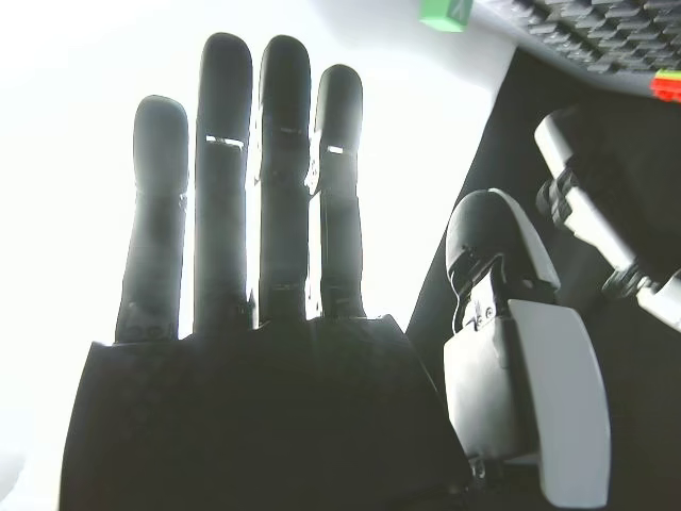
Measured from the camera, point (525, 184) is 54.5 centimeters away.
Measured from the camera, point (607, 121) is 49.4 centimeters away.
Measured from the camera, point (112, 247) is 34.4 centimeters away.
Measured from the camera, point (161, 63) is 29.1 centimeters away.
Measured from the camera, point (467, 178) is 49.6 centimeters away.
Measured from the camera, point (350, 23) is 33.5 centimeters away.
